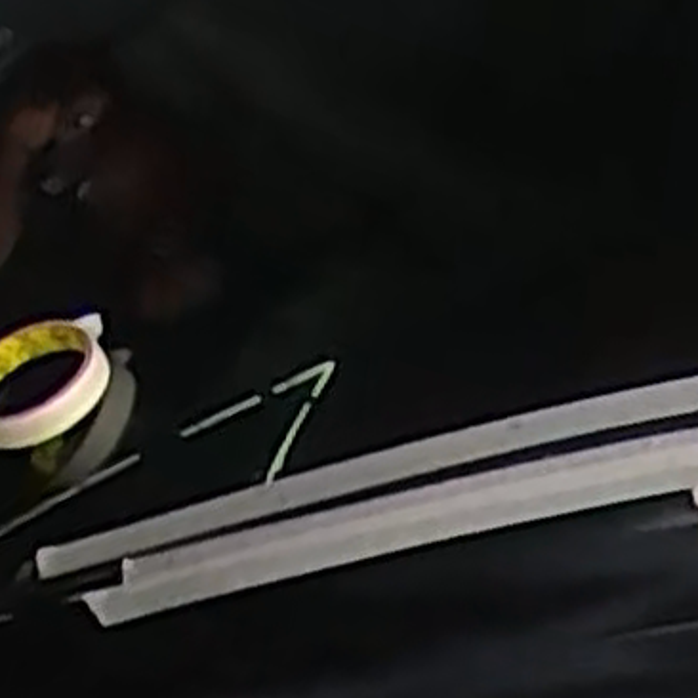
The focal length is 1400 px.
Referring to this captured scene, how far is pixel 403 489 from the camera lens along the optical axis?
63.2cm

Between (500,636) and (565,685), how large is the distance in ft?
0.13

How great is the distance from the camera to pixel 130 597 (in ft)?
2.23

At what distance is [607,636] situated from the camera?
58.3 cm

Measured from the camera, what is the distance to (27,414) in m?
0.79

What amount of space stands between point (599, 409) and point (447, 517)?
82 mm

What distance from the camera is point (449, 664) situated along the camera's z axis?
2.097ft

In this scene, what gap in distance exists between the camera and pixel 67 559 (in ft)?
2.42

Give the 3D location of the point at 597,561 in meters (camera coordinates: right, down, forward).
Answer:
(0.107, 0.091, 0.591)

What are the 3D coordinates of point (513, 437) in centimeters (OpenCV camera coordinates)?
(7.4, 4.0, 62.7)

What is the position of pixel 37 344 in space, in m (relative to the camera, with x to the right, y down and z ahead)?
(-0.182, -0.002, 0.846)

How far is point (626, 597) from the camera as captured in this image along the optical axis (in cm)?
58.5

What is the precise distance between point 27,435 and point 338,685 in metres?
0.23

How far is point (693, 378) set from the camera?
59.5cm

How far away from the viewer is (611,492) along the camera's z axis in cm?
57.5
